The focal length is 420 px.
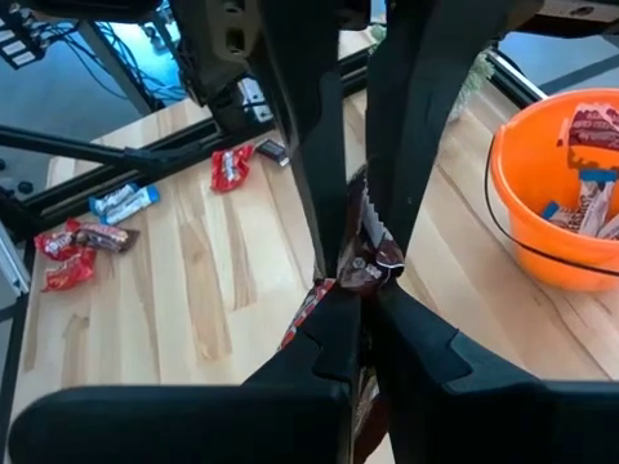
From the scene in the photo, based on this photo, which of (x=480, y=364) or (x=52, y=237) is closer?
(x=480, y=364)

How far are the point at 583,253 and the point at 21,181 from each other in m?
2.780

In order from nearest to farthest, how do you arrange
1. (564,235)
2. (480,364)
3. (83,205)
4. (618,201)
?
(480,364) → (564,235) → (618,201) → (83,205)

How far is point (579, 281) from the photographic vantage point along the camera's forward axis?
0.354m

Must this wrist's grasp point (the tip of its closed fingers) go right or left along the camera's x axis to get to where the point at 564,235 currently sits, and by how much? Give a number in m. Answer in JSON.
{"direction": "right", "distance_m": 0.164}

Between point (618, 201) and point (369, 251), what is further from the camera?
point (618, 201)

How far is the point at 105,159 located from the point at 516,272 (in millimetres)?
570

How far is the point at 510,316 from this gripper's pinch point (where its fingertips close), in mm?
344

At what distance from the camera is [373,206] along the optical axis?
0.113 m

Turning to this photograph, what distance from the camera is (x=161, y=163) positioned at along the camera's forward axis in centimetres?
65.7

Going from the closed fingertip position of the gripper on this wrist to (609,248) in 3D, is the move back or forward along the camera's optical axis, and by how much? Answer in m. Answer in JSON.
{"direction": "forward", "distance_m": 0.163}

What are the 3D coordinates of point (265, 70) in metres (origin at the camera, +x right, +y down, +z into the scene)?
(-0.012, -0.044, 0.114)

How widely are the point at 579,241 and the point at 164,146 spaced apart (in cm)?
61.1

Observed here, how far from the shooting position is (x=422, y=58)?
9.8cm

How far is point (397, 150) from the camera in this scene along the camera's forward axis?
0.341 ft

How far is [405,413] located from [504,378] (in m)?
0.024

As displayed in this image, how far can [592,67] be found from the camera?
1655mm

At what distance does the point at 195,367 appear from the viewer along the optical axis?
467 mm

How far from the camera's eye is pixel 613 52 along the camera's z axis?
1.673 m

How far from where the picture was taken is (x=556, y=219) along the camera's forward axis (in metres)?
0.412

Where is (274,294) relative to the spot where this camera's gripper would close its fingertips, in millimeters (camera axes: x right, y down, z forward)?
(-57, 55, 383)

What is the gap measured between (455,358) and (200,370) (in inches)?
17.45

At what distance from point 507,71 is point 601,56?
5.104ft

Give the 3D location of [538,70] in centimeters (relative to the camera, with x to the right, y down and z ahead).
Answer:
(99.1, -70.1, 174.1)

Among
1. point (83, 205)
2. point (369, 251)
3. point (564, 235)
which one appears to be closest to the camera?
point (369, 251)

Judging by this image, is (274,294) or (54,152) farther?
(54,152)

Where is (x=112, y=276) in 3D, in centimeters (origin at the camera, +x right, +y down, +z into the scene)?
(-26.7, 6.1, 58.5)
